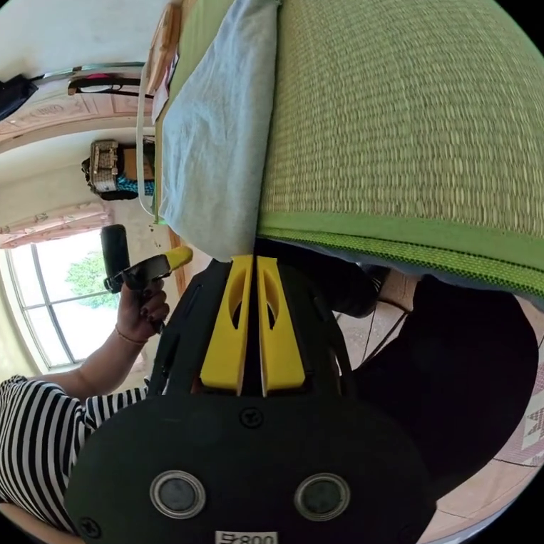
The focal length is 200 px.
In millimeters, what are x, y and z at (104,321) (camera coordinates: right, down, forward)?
(-2372, 739, 2168)

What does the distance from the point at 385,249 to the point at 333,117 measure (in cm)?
7.7

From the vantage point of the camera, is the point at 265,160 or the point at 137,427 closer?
the point at 137,427

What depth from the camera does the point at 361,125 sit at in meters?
0.079

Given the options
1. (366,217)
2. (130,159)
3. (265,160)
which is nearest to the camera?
(366,217)

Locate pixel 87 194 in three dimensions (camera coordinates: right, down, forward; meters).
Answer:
(-2.131, -0.895, 1.567)

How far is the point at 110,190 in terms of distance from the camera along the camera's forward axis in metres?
1.513

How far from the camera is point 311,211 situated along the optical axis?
0.380 feet

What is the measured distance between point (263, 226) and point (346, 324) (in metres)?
0.596

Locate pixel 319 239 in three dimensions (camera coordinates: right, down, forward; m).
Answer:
(0.028, -0.019, 0.117)

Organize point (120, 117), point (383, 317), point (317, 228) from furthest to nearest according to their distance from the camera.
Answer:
point (120, 117)
point (383, 317)
point (317, 228)

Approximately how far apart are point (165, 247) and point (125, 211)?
2.357ft

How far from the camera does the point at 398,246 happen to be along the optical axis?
0.270ft

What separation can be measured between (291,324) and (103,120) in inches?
79.68

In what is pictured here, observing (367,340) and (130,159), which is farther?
(130,159)

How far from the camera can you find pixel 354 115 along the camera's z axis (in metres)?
0.080

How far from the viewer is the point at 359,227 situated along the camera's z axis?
0.309 ft

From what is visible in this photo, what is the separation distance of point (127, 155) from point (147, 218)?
0.890 m

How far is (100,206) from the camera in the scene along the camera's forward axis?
168.1 centimetres

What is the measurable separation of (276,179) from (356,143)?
0.215ft

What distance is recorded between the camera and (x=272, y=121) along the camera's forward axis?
0.439 ft

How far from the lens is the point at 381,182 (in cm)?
8.0

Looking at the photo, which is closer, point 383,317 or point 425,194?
point 425,194
